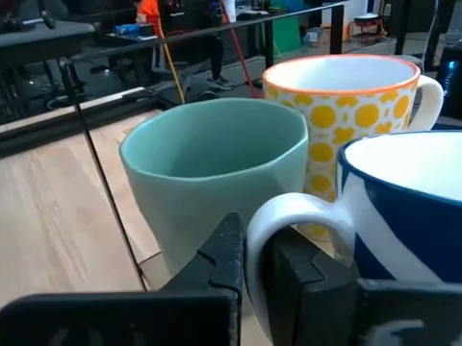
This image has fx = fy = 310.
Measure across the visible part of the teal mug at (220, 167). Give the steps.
Physical span ≈ 8.4 cm
Edge pixels: (138, 207), (305, 128)
Apparent span = √((305 − 138)² + (207 − 128)²) = 185 px
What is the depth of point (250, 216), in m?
0.126
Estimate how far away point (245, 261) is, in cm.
8.7
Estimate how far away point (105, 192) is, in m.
0.379
